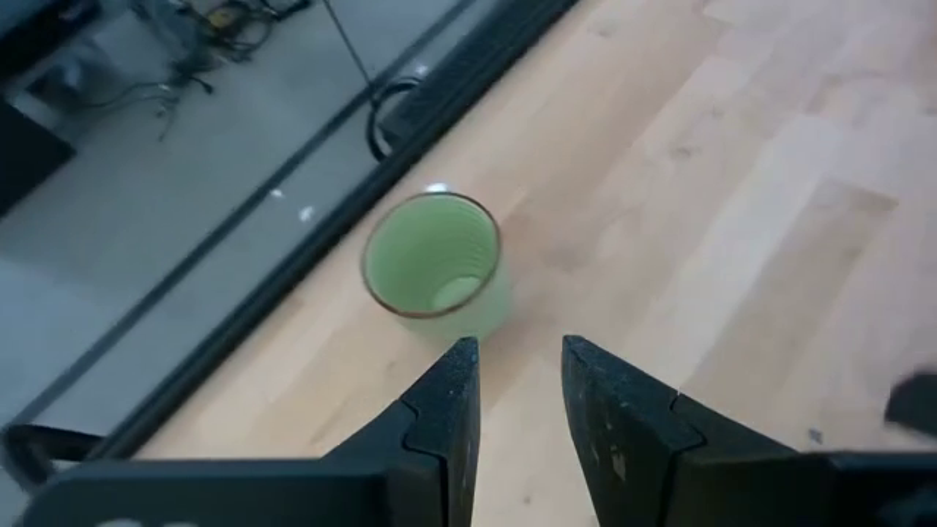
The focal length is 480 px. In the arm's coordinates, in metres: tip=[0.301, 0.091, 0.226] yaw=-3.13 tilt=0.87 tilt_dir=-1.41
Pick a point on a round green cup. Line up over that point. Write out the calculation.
Round green cup: pixel (432, 256)
Spot straight below the gripper: (550, 467)
Error right in the image ~ -0.070 m
Error up in the image ~ 0.135 m
Image right, in the arm's axes = (cos(yaw), sin(yaw)) = (cos(-3.13), sin(-3.13)) = (-1.000, -0.012)
Image up, in the arm's axes = (-sin(yaw), cos(yaw)) = (0.012, -1.000)
Move = error right * image right + error up * image up = -0.070 * (-1.000, -0.012) + 0.135 * (0.012, -1.000) = (0.072, -0.134) m
Target = tip + move = (0.301, 0.091) + (0.072, -0.134) = (0.373, -0.043) m
Length of the move = sqrt(0.072**2 + (-0.134)**2) = 0.152 m
Already lined up (within 0.02 m)? 0.152 >= 0.02, so no
